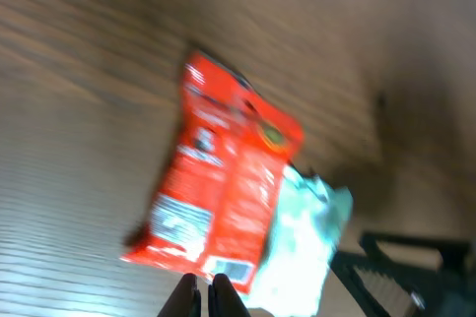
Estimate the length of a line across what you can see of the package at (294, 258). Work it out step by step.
Actual size: about 12.9 cm
Endpoints: (275, 316), (321, 181)
Apparent size = sqrt((321 - 275)^2 + (316 - 181)^2) = 143 px
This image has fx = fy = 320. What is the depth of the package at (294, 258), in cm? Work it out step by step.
Distance = focal length * actual size / apparent size = 320 * 12.9 / 143 = 28.9 cm
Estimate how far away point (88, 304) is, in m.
0.25
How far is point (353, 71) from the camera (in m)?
0.31
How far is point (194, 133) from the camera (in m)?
0.23
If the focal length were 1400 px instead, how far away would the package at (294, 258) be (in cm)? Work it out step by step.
Distance = focal length * actual size / apparent size = 1400 * 12.9 / 143 = 126.3 cm
